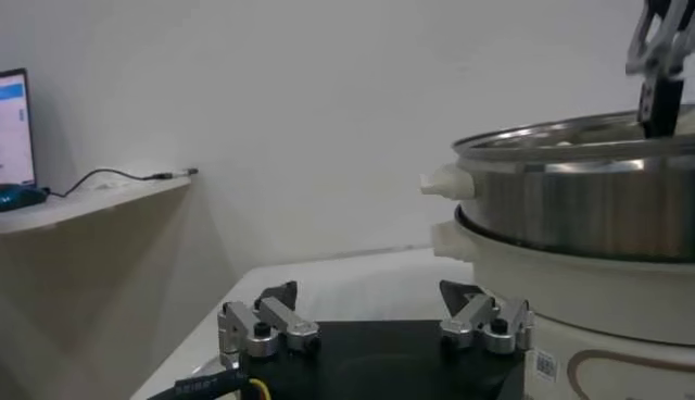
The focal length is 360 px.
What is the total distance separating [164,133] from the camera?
0.75m

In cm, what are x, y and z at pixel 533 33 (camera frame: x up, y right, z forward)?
(30.2, 32.6, 62.1)

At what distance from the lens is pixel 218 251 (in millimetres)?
788

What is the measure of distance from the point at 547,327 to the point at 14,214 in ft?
1.97

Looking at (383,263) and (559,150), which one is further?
(383,263)

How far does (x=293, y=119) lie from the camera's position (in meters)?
0.70

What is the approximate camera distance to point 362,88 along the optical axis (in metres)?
0.68

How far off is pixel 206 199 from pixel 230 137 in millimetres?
144

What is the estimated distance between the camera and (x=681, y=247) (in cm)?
20.7

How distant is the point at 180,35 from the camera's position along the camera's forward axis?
2.296 ft

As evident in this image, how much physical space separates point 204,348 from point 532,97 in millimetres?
675

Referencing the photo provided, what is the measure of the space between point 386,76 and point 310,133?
18.0cm

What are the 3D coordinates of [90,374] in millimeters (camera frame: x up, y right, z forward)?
(-431, -659, 910)

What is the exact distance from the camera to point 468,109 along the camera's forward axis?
0.66 m

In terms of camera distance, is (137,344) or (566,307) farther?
(137,344)

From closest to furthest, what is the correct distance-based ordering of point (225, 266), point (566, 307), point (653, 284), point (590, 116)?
1. point (653, 284)
2. point (566, 307)
3. point (590, 116)
4. point (225, 266)

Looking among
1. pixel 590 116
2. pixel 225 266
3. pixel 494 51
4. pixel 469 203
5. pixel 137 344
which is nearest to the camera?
pixel 469 203

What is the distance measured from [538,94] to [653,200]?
50.3cm

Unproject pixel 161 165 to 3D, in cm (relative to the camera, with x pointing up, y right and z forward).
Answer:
(8.6, -39.9, 76.2)

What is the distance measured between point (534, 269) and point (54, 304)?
107.6 centimetres

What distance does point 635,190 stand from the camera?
212 mm

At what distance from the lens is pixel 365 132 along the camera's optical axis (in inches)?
27.27
